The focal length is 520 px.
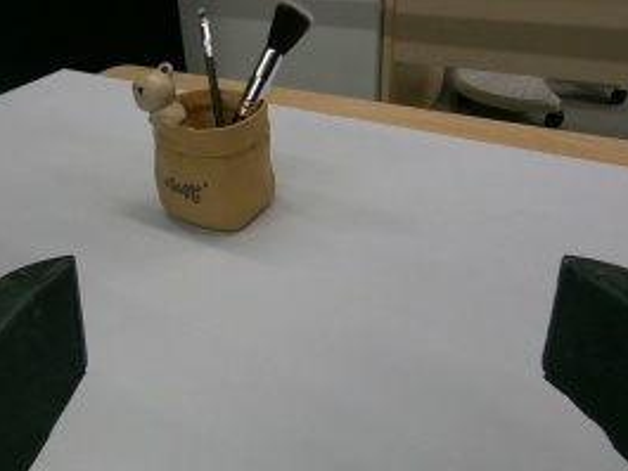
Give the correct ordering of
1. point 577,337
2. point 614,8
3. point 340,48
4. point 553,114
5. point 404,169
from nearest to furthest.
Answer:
1. point 577,337
2. point 404,169
3. point 614,8
4. point 340,48
5. point 553,114

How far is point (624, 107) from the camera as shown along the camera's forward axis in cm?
198.5

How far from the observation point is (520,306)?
0.936ft

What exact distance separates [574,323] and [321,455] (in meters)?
0.15

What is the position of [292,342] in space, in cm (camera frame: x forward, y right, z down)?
(26.7, -1.2, 5.6)

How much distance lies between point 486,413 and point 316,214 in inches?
6.99

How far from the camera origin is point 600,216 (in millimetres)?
351

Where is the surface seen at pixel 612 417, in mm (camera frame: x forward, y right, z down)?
(89, 49, 30)

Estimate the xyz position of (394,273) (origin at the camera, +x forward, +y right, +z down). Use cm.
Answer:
(31.1, 4.7, 2.3)

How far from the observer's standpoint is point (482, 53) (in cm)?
145.0

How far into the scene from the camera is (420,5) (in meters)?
1.45

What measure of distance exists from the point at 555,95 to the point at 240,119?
2018 mm

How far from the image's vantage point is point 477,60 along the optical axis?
146.4cm

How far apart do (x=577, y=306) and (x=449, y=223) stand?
25.9 cm

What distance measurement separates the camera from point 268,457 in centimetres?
21.4

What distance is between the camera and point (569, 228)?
34.3 centimetres

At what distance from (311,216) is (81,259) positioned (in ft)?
0.52

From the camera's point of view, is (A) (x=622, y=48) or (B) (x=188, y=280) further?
(A) (x=622, y=48)

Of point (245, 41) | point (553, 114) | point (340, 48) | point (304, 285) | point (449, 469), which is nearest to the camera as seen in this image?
point (449, 469)

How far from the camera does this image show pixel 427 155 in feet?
1.41

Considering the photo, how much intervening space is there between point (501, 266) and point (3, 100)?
1.901 feet

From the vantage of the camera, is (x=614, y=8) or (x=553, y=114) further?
(x=553, y=114)

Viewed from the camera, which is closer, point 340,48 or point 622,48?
point 622,48
